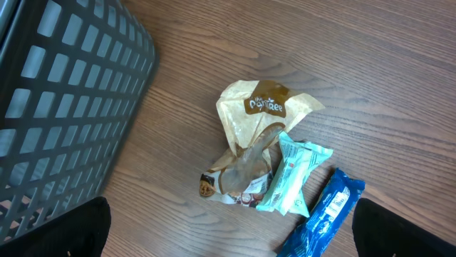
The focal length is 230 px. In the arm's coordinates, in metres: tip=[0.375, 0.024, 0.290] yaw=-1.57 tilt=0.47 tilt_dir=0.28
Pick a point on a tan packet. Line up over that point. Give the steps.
Tan packet: at (261, 109)
Where the gripper would land: (250, 154)
Offset right in the image ~ 0.014 m
Offset up in the image ~ 0.060 m
Image right, in the arm's axes = (cos(yaw), sin(yaw)) = (cos(-1.57), sin(-1.57)) = (0.001, -1.000)
Image up, in the arm's axes = (-sin(yaw), cos(yaw)) = (1.000, 0.001)
Move = offset right * image right + offset up * image up = 0.014 * (0.001, -1.000) + 0.060 * (1.000, 0.001) = (0.060, -0.014) m
Target = tip + move = (0.375, 0.024) + (0.060, -0.014) = (0.435, 0.010) m
Length of the move = sqrt(0.060**2 + (-0.014)**2) = 0.062 m
Lined up before moving (within 0.02 m)? 0.062 >= 0.02, so no
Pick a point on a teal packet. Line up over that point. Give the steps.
Teal packet: at (304, 154)
Where the gripper would land: (250, 154)
Offset right in the image ~ 0.076 m
Offset up in the image ~ -0.002 m
Image right, in the arm's axes = (cos(yaw), sin(yaw)) = (cos(-1.57), sin(-1.57)) = (0.001, -1.000)
Image up, in the arm's axes = (-sin(yaw), cos(yaw)) = (1.000, 0.001)
Move = offset right * image right + offset up * image up = 0.076 * (0.001, -1.000) + (-0.002) * (1.000, 0.001) = (-0.002, -0.076) m
Target = tip + move = (0.375, 0.024) + (-0.002, -0.076) = (0.373, -0.052) m
Length of the move = sqrt((-0.002)**2 + (-0.076)**2) = 0.076 m
Lined up before moving (within 0.02 m)? 0.076 >= 0.02, so no
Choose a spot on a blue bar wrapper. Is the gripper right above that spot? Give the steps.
Blue bar wrapper: at (308, 242)
Where the gripper would land: (250, 154)
Offset right in the image ~ 0.085 m
Offset up in the image ~ -0.132 m
Image right, in the arm's axes = (cos(yaw), sin(yaw)) = (cos(-1.57), sin(-1.57)) = (0.001, -1.000)
Image up, in the arm's axes = (-sin(yaw), cos(yaw)) = (1.000, 0.001)
Move = offset right * image right + offset up * image up = 0.085 * (0.001, -1.000) + (-0.132) * (1.000, 0.001) = (-0.132, -0.085) m
Target = tip + move = (0.375, 0.024) + (-0.132, -0.085) = (0.243, -0.061) m
Length of the move = sqrt((-0.132)**2 + (-0.085)**2) = 0.157 m
Lined up (within 0.02 m)? 0.157 >= 0.02, so no
